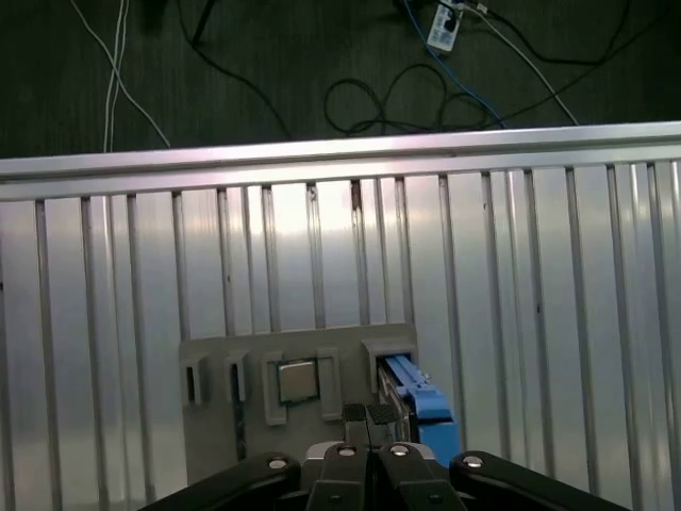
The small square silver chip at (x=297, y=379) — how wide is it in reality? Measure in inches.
~1.3 inches
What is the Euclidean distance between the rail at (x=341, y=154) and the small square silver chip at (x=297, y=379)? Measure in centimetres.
~20.1 centimetres
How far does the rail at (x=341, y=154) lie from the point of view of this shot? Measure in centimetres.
~38.1 centimetres
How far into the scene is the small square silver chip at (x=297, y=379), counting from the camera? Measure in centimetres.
~35.7 centimetres
